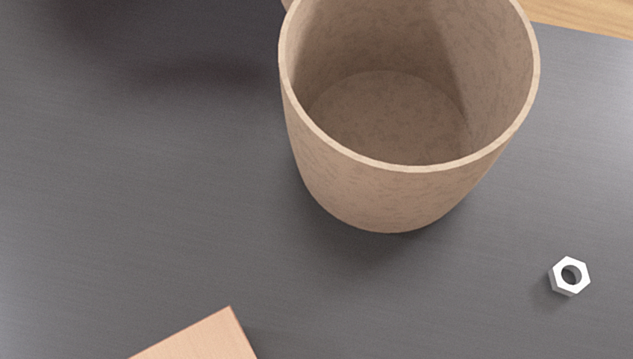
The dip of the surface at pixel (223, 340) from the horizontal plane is 0°.
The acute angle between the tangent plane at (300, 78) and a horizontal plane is 86°.
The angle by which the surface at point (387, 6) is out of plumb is 2°.
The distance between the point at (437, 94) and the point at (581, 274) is 0.096 m.
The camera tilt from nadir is 22°.
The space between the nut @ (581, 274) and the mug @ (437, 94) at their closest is 0.044 m.
